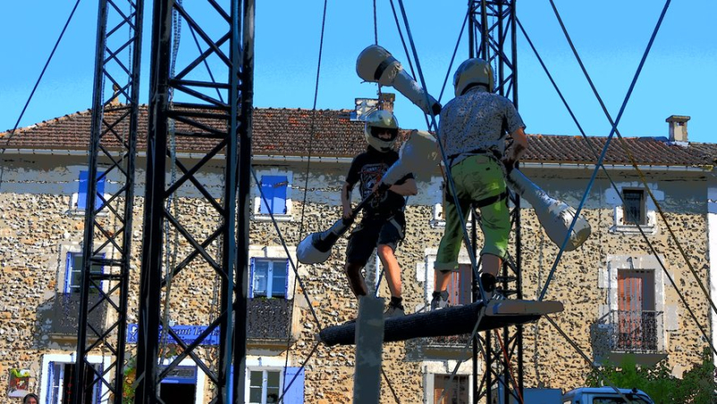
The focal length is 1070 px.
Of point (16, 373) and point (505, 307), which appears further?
point (16, 373)

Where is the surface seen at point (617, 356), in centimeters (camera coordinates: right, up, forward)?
(481, -286, 1989)

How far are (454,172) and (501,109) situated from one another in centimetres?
46

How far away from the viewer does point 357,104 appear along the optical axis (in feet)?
73.9

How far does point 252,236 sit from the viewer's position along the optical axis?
2020 cm

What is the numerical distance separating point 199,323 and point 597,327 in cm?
748

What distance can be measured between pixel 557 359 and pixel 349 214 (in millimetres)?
14206

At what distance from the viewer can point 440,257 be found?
6578 millimetres

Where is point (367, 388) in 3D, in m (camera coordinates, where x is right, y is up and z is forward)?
(0.04, -0.88, 5.06)

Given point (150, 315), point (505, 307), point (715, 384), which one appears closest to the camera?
point (505, 307)

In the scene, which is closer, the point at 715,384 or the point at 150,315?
the point at 150,315

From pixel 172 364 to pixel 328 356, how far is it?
1334 centimetres

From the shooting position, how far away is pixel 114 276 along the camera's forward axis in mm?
11633

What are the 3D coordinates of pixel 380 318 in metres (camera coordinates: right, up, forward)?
(0.11, -0.56, 5.16)

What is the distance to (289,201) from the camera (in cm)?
2050

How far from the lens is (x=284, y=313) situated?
19.9 meters

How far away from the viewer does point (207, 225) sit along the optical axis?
66.7 feet

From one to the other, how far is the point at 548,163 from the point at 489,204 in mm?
14334

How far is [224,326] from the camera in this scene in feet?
22.1

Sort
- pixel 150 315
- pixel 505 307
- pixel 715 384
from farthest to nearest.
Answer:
pixel 715 384 → pixel 150 315 → pixel 505 307

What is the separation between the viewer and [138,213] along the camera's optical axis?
67.3ft

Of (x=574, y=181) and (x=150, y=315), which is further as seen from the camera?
(x=574, y=181)

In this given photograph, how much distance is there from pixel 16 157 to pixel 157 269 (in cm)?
1464
